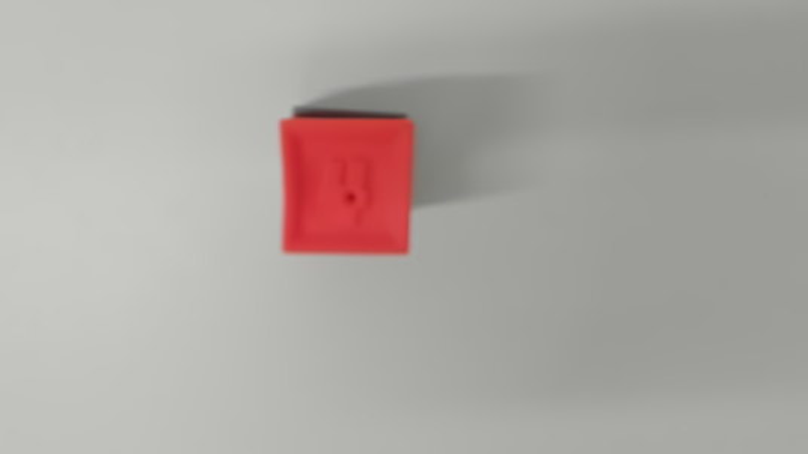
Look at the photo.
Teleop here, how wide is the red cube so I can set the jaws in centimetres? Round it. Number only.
5
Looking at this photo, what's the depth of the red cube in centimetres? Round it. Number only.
31
